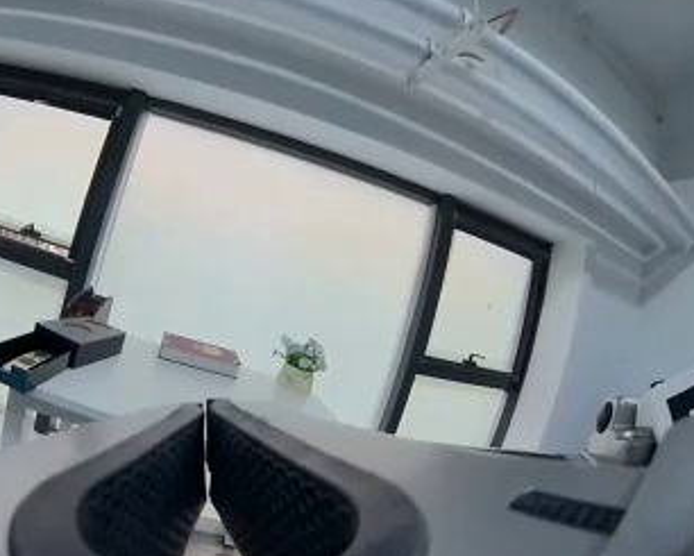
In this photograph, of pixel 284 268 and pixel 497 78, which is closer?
pixel 497 78

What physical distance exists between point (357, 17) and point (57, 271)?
5.099 feet

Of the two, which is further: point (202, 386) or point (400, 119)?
point (400, 119)

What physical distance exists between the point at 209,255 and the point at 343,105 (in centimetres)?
87.8

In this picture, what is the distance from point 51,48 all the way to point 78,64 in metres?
0.14

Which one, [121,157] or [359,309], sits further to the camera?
[359,309]

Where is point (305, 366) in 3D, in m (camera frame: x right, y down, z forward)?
(-0.128, 0.295, 1.151)

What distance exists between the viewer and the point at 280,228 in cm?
159.6

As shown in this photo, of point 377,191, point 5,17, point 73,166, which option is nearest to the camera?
point 5,17

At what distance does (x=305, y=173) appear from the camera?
5.378 feet

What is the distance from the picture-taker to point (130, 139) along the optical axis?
1198mm

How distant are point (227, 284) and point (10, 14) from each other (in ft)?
5.30

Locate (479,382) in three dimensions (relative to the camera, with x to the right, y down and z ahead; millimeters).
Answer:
(812, 616, 2167)

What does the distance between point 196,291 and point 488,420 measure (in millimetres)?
2002

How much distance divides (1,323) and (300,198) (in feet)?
5.21

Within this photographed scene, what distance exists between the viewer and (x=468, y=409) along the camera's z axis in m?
2.19

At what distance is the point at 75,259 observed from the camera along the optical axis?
3.665 feet

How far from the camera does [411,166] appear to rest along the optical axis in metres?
1.63

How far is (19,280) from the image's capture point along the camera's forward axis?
3.476 feet

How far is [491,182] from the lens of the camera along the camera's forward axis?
5.627 ft

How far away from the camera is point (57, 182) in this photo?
1.22m

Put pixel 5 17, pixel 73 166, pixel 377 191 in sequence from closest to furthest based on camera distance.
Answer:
1. pixel 5 17
2. pixel 73 166
3. pixel 377 191

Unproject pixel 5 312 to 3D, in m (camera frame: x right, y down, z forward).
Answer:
(-1.501, 0.212, 1.037)
